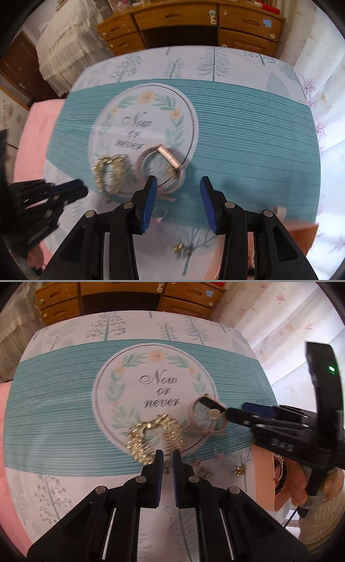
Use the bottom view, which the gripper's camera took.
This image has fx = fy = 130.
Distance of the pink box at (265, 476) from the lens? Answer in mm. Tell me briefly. Maybe 170 mm.
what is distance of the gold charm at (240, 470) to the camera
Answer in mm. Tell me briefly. Estimated at 189 mm.
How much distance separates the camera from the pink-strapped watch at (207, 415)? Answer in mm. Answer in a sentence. I'd estimate 202 mm.
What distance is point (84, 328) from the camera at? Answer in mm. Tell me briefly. Depth: 194 mm.
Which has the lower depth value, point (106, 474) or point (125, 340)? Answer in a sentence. That would be point (106, 474).
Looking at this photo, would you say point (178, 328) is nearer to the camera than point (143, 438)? Nope
